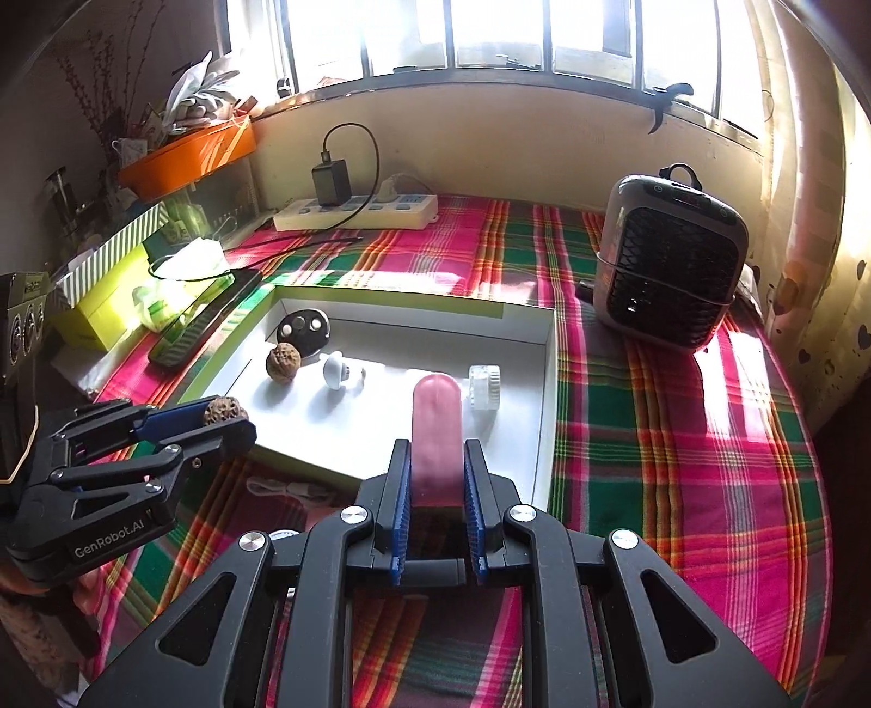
<question>For my lab report, what is the width of the pink rounded stick at pixel (436,404) (meters)?</question>
<answer>0.017 meters</answer>
<question>How long is it, the pink rounded stick at pixel (436,404) (meters)?</question>
<answer>0.047 meters</answer>
<question>Which of the power strip at pixel (409,209) or the pink rounded stick at pixel (436,404) is the shorter distance from the camera?</question>
<answer>the pink rounded stick</answer>
<question>Depth reading at the small heater at pixel (673,251) (meters)?</question>
<answer>0.180 meters</answer>
